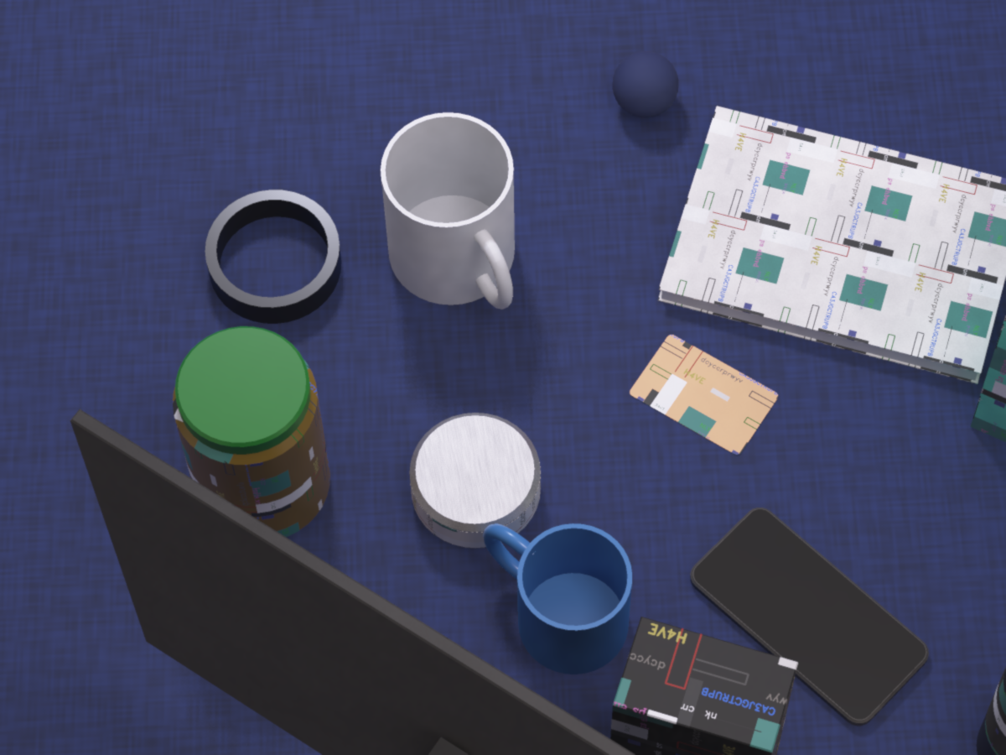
> Estimate depth: the phone seen at (809,616). I need it in cm.
180 centimetres
> How long would a straight line from the mug seen at (567,594) to the card seen at (703,394) be (cm)?
17 centimetres
> Please tell me the depth of point (272,205) as seen from the camera. I need it in cm.
193 centimetres
> Can you tell if the card seen at (703,394) is more than 80 centimetres away from the camera? Answer yes or no.
Yes
> camera to the mug seen at (567,594) distance pls
I need it in cm.
182 centimetres
> For this image, determine the depth of point (235,616). I need it in cm.
154 centimetres
